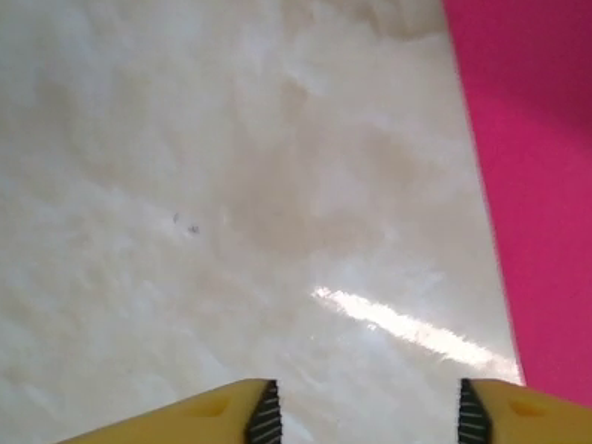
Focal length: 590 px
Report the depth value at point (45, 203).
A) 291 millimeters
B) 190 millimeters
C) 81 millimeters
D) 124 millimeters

A

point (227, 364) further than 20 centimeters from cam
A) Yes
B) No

A

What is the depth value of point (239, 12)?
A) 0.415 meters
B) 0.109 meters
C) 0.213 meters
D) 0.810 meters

C

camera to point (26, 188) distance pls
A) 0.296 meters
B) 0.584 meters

A

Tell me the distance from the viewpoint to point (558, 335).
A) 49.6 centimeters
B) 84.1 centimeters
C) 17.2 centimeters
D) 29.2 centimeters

C

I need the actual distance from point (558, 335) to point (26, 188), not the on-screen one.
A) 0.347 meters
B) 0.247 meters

B

